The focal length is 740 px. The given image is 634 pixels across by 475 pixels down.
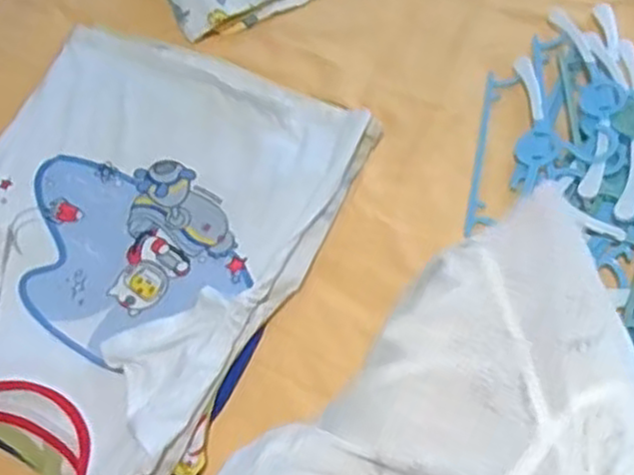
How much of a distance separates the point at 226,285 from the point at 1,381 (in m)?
0.25

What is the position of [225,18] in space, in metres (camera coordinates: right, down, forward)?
(-0.124, -0.297, 0.995)

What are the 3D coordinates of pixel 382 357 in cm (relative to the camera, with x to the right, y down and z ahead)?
(2.9, 5.2, 32.2)

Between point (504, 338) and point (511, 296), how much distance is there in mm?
20

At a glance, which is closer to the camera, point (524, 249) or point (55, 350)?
point (524, 249)

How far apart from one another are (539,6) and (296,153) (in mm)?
408

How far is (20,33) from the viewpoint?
1.06 metres

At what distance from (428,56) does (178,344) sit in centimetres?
50.0

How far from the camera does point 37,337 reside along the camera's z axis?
809mm

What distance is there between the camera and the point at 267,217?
33.89 inches

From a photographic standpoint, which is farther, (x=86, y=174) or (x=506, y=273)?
(x=86, y=174)

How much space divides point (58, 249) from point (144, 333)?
0.515 ft

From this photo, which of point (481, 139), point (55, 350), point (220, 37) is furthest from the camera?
point (220, 37)

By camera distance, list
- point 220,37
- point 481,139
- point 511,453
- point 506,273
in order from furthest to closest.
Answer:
point 220,37, point 481,139, point 506,273, point 511,453

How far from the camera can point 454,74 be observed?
0.96 m

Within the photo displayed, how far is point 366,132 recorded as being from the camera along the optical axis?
2.914 feet

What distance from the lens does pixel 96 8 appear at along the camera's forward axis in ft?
3.57

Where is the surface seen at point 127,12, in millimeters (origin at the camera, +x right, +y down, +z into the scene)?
(-280, -333, 1093)

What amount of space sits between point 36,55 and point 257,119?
0.37 metres

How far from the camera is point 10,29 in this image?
1055mm

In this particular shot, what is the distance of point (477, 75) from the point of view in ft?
3.13

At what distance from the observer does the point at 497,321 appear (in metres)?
0.31
